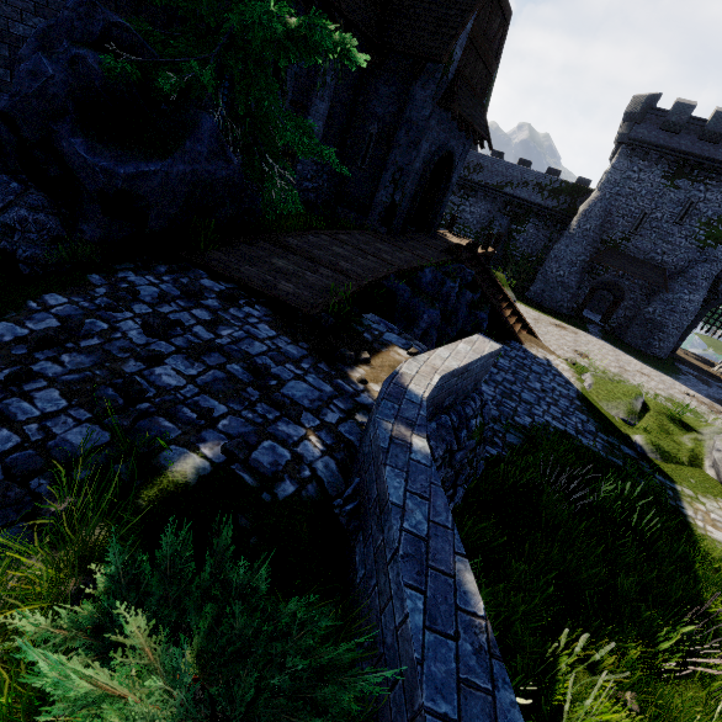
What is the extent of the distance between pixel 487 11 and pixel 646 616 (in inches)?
709

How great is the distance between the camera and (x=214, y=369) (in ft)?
14.5

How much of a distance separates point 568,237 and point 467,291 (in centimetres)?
2729

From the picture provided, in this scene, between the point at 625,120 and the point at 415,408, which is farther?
the point at 625,120

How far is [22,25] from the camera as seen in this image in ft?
20.8

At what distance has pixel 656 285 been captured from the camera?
33105 mm

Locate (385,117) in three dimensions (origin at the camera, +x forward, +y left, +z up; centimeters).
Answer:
(1463, -89, 919)

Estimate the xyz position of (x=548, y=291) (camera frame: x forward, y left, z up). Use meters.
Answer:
(35.83, -16.83, 6.31)

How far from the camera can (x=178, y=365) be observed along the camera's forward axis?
427 cm

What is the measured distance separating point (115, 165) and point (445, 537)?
233 inches

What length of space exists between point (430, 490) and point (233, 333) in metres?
3.44

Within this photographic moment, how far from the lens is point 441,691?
1.85 m

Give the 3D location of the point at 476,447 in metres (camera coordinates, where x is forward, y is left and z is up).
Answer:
(6.38, -1.82, -1.37)

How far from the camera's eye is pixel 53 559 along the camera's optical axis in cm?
224

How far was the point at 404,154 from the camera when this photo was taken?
14480mm

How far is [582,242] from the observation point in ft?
111

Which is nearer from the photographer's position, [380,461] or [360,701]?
[360,701]

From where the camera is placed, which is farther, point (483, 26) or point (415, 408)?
point (483, 26)

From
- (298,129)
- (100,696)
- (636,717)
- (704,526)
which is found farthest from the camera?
(704,526)

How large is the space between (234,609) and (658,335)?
40577 millimetres

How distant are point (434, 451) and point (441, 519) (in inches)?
94.2

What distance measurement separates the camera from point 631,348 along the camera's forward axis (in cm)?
3326

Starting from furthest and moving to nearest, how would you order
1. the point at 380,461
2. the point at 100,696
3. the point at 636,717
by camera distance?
1. the point at 636,717
2. the point at 380,461
3. the point at 100,696
